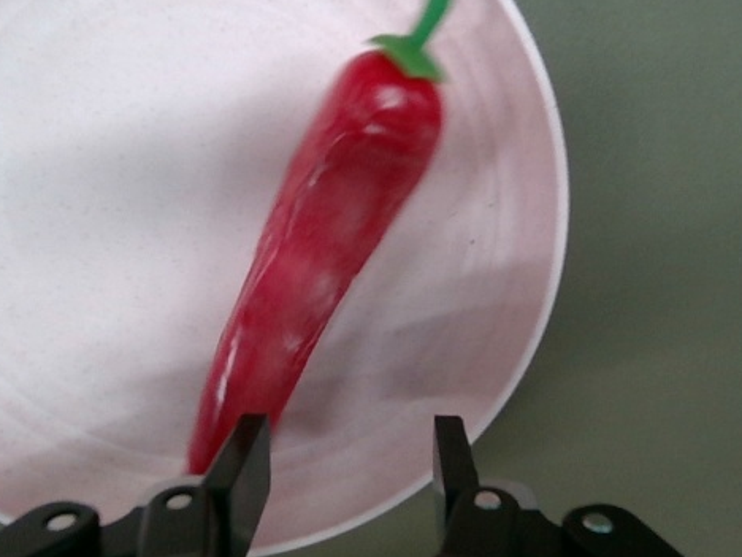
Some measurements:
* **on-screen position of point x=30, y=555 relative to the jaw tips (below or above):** below
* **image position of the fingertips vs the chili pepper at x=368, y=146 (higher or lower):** lower
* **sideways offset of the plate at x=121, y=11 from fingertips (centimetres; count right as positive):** -5.9
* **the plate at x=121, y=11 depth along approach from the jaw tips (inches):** 0.2
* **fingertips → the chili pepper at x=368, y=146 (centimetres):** 8.0
